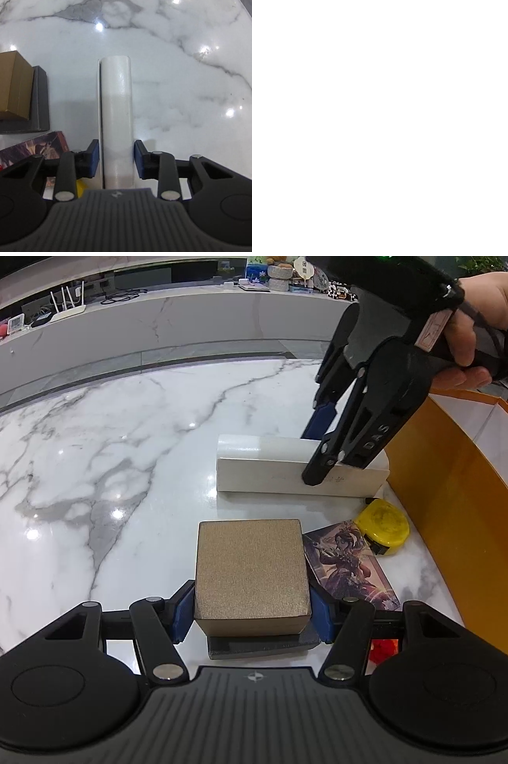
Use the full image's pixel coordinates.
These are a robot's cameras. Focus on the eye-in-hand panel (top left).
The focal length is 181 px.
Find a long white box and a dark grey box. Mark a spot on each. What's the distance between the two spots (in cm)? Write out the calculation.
Long white box: pixel (116, 107), depth ≈ 13.8 cm
Dark grey box: pixel (40, 103), depth ≈ 18.3 cm
Offset in the image plane ≈ 8.3 cm
Depth offset = 18.3 - 13.8 = 4.5 cm
Total distance = sqrt(offset in the image plane^2 + depth offset^2) = sqrt(8.3^2 + 4.5^2) = 9.4 cm
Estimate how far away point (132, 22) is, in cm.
23.2
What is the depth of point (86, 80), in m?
0.216
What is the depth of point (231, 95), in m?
0.214
